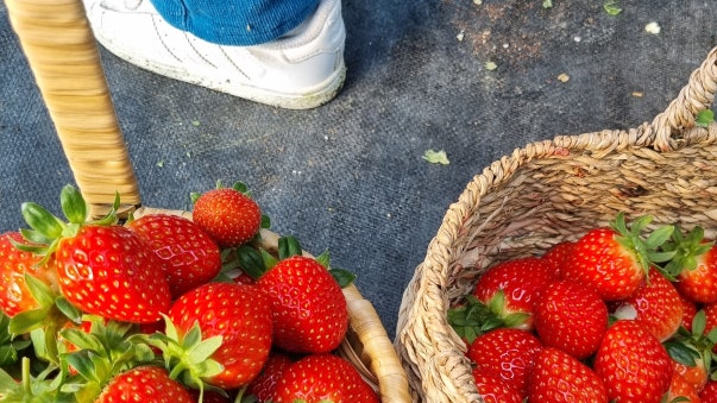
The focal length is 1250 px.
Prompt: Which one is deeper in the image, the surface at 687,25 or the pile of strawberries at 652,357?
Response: the surface at 687,25

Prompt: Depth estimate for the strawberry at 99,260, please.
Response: 0.420m

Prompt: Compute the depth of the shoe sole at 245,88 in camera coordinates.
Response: 0.685m

